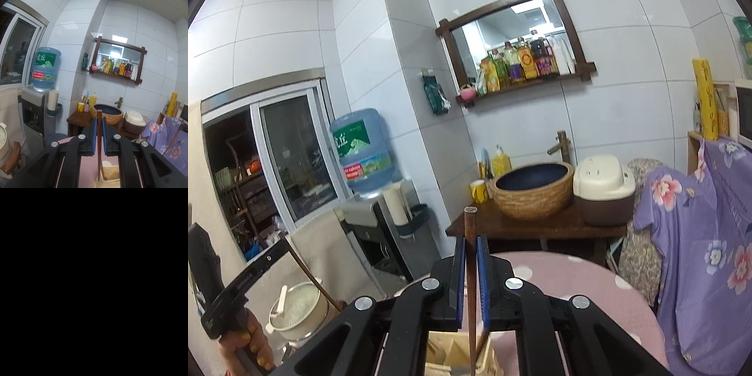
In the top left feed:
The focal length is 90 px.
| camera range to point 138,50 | 106.0 centimetres |
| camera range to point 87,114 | 111.0 centimetres |
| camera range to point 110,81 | 121.7 centimetres |
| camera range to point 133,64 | 107.0 centimetres |
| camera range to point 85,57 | 94.3 centimetres |
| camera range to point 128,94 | 119.6 centimetres |
